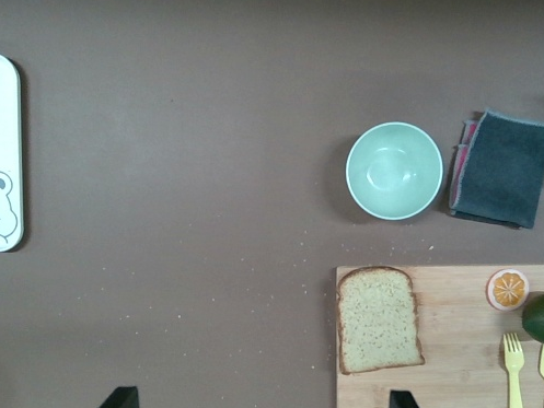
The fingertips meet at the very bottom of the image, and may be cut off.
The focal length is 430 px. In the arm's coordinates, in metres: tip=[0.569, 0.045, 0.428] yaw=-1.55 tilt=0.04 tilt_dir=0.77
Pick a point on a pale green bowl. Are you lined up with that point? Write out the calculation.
Pale green bowl: pixel (394, 162)
Going straight down, the gripper lands at: (294, 262)
Gap right in the image ≈ 0.134 m
Gap up in the image ≈ 0.133 m
Image right, in the arm's axes = (cos(yaw), sin(yaw)) = (cos(-1.55), sin(-1.55)) = (0.021, -1.000)
Image up, in the arm's axes = (-sin(yaw), cos(yaw)) = (1.000, 0.021)
Move = gap right × image right + gap up × image up = 0.134 × (0.021, -1.000) + 0.133 × (1.000, 0.021) = (0.136, -0.131) m
Target = tip + move = (0.569, 0.045) + (0.136, -0.131) = (0.705, -0.086) m
Length of the move = √(0.136² + (-0.131)²) = 0.189 m
Lined up (within 0.02 m)? 0.189 ≥ 0.02, so no
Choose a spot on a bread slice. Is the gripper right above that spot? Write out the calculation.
Bread slice: pixel (377, 312)
Going straight down, the gripper lands at: (294, 262)
Gap right in the image ≈ 0.113 m
Gap up in the image ≈ -0.068 m
Image right, in the arm's axes = (cos(yaw), sin(yaw)) = (cos(-1.55), sin(-1.55)) = (0.021, -1.000)
Image up, in the arm's axes = (-sin(yaw), cos(yaw)) = (1.000, 0.021)
Move = gap right × image right + gap up × image up = 0.113 × (0.021, -1.000) + (-0.068) × (1.000, 0.021) = (-0.066, -0.114) m
Target = tip + move = (0.569, 0.045) + (-0.066, -0.114) = (0.503, -0.069) m
Length of the move = √((-0.066)² + (-0.114)²) = 0.132 m
Lined up (within 0.02 m)? 0.132 ≥ 0.02, so no
